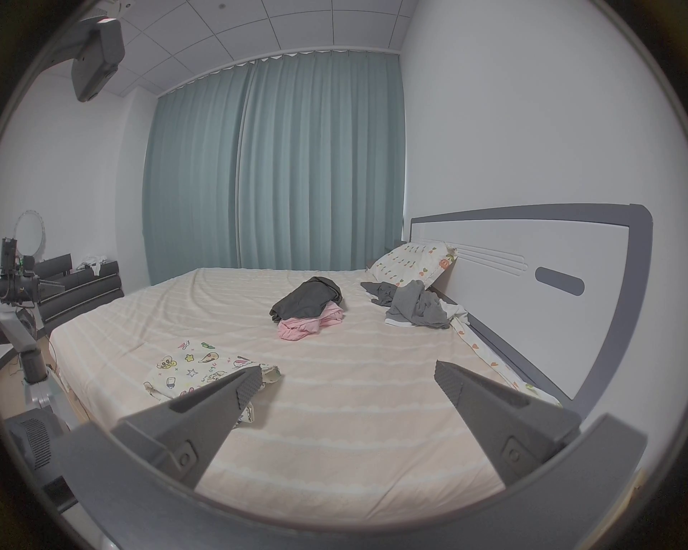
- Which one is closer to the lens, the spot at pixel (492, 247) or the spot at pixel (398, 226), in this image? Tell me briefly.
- The spot at pixel (492, 247) is nearer the lens.
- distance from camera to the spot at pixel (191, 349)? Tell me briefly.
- Approximately 1.3 ft.
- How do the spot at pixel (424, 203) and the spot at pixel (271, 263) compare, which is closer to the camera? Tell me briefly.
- The spot at pixel (424, 203) is in front.
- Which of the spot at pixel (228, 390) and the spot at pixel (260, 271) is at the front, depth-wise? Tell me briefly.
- The spot at pixel (228, 390) is the nearer one.
